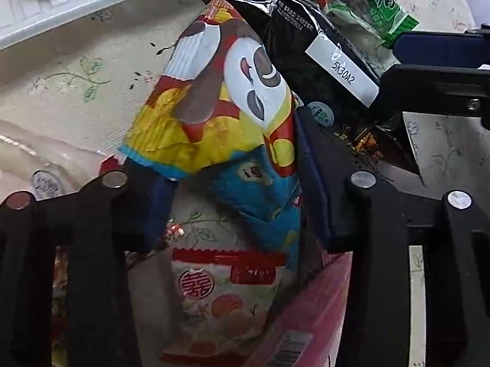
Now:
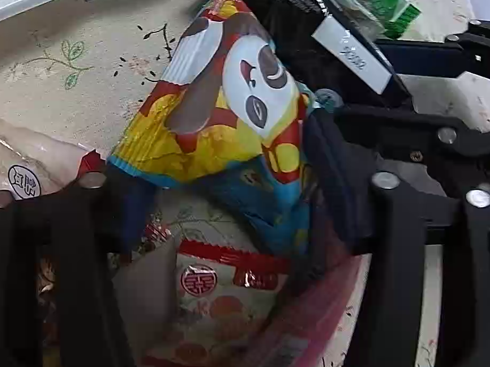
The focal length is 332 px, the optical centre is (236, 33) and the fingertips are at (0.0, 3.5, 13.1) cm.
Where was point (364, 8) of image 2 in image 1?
[362, 21]
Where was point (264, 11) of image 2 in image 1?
[261, 27]
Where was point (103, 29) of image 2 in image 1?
[119, 46]
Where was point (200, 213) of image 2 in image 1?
[210, 213]
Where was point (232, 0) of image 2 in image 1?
[225, 8]
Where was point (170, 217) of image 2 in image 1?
[182, 218]
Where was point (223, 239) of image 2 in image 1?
[229, 238]
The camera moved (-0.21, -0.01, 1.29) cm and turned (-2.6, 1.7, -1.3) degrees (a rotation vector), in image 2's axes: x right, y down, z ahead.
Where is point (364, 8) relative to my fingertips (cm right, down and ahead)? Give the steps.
In image 1: (362, 21)
Lens distortion: small
With the camera's turn undone = (362, 21) rotated by (2.6, -1.7, 1.3) degrees = (352, 9)
Disparity in x = 352 - 364 = -12 px
Pixels from centre = 352 - 236 = 116 px
Depth = (focal length * move right - pixels from centre * move ahead) / disparity = (332 * (-0.21) - 116 * 1.29) / (-12) = (-69.72 - 149.64) / (-12) = -219.36 / (-12) = 18.3 cm
Right of the camera ≈ 7.5 cm
Down from the camera ≈ -1.5 cm
From the fingertips = (right, down, depth) - fingertips = (7.5, -1.5, 18.3) - (0.0, 3.5, 13.1) = (7.5, -5.0, 5.2) cm
Between the fingers? no
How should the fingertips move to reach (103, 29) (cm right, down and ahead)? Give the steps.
In image 1: (119, 46)
Lens distortion: small
With the camera's turn undone = (119, 46) rotated by (2.6, -1.7, 1.3) degrees = (108, 28)
Disparity in x = 108 - 103 = 5 px, too small to triangulate
Depth by eye ≈ 14.5 cm
Right of the camera ≈ -6.2 cm
Down from the camera ≈ -0.2 cm
From the fingertips = (right, down, depth) - fingertips = (-6.2, -0.2, 14.5) - (0.0, 3.5, 13.1) = (-6.2, -3.7, 1.4) cm
Between the fingers? no
